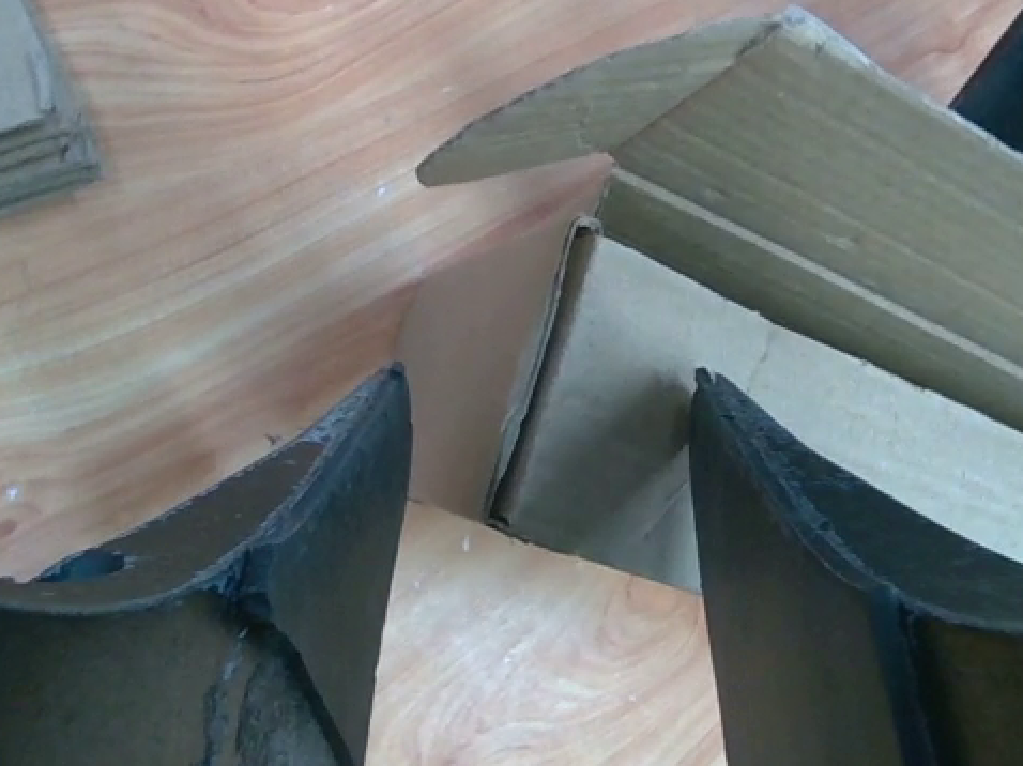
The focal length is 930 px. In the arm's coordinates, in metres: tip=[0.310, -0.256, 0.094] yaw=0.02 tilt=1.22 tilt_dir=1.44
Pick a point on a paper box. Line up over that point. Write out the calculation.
Paper box: pixel (1004, 328)
Spot straight below the gripper: (549, 390)
Offset right in the picture ≈ 0.077 m
Offset up in the picture ≈ 0.013 m
Picture right, in the arm's axes = (cos(yaw), sin(yaw)) = (cos(0.02), sin(0.02)) = (1.000, 0.020)
Picture up, in the arm's axes = (-sin(yaw), cos(yaw)) = (-0.020, 1.000)
Move = offset right · picture right + offset up · picture up = 0.077 · (1.000, 0.020) + 0.013 · (-0.020, 1.000) = (0.077, 0.015) m
Goal = tip + move = (0.310, -0.256) + (0.077, 0.015) = (0.387, -0.241) m
Length of the move = √(0.077² + 0.015²) = 0.078 m
Lined up before the move (within 0.02 m)? 0.078 ≥ 0.02, so no
